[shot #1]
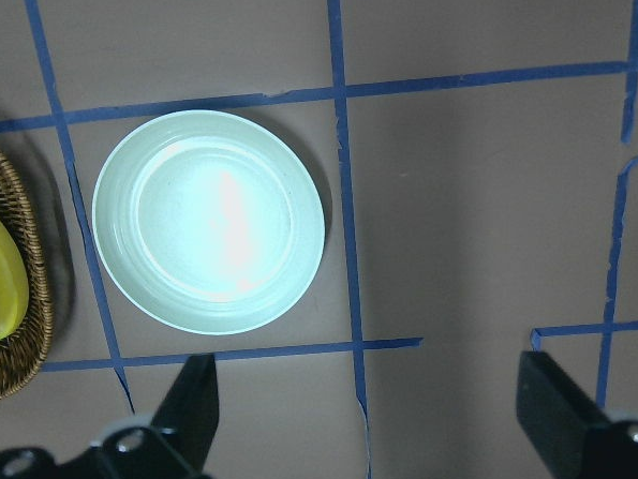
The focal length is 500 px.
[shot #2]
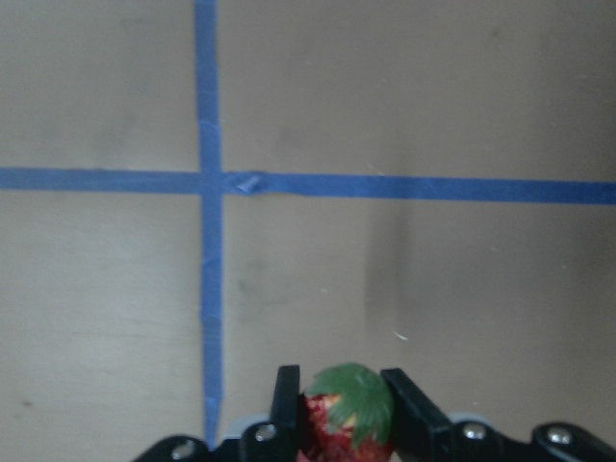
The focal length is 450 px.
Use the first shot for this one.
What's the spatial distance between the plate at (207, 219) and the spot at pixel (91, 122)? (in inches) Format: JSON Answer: {"result_in": 4.9}
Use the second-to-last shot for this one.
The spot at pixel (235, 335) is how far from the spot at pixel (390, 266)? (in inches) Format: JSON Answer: {"result_in": 6.5}
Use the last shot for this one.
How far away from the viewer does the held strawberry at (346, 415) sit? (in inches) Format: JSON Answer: {"result_in": 4.9}
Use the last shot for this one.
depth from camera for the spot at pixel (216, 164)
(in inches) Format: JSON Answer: {"result_in": 7.9}
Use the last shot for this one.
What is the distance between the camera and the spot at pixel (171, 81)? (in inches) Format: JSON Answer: {"result_in": 7.8}
